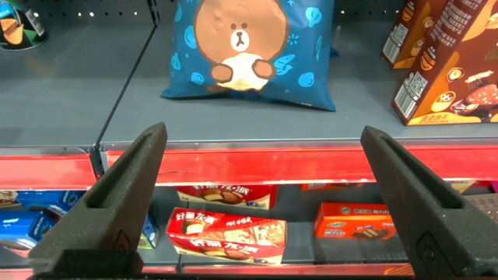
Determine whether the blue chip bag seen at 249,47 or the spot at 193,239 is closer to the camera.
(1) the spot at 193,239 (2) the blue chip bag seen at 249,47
2
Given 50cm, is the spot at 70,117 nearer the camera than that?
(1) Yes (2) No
1
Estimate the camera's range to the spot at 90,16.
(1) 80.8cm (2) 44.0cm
2
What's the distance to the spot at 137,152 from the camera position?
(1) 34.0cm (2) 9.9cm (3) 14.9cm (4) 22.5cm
2
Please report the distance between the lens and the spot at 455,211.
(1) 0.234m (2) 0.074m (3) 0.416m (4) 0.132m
2
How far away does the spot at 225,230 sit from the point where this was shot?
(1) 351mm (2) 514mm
2
